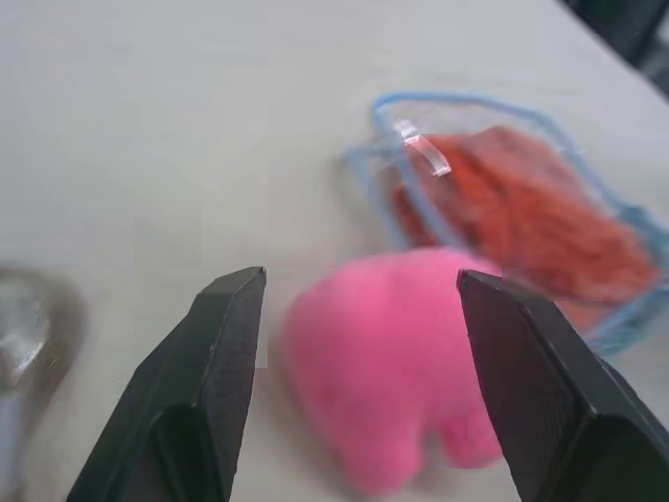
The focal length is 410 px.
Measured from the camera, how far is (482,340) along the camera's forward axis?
0.089 meters

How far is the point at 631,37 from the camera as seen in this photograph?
81.1cm

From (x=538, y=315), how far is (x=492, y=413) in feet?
0.075

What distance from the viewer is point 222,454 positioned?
0.065 m

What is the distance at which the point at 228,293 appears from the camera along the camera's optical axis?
77mm

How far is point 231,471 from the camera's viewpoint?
70 mm

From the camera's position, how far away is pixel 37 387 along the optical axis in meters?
0.157

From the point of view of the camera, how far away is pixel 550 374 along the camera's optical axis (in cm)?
6.3

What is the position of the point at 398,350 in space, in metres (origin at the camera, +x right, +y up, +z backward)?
(0.022, -0.033, -0.141)

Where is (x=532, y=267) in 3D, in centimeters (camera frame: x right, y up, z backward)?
(10.9, -0.8, -22.6)

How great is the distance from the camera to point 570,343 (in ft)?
0.218

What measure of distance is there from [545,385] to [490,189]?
19.6cm

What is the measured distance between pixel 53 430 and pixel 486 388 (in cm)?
15.8

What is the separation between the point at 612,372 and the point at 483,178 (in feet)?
0.660

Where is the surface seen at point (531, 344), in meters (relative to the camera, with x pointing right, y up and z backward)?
(0.033, -0.015, -0.068)

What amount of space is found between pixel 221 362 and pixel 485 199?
0.205m

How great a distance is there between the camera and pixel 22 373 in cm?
15.8
